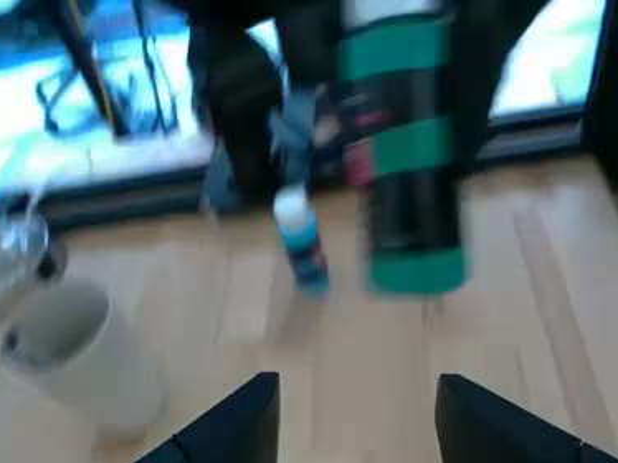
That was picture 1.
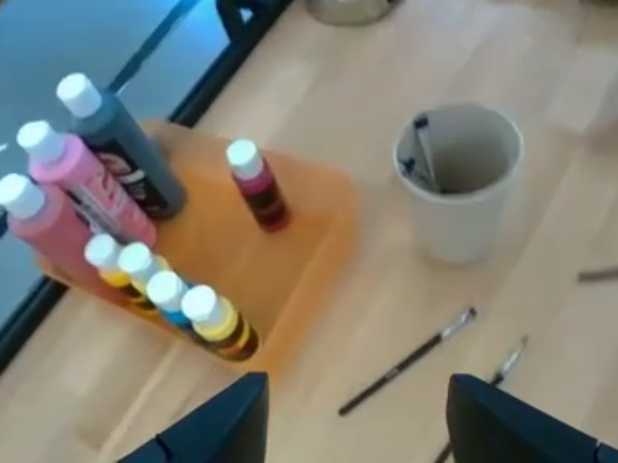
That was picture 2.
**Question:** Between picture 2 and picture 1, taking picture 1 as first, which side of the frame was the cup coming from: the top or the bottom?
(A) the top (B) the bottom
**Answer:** (B)

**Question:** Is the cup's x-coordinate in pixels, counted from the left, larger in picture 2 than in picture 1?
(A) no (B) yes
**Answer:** (B)

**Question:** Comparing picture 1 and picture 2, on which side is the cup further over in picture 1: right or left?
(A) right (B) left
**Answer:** (B)

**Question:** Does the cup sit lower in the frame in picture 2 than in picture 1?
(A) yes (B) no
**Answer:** (B)

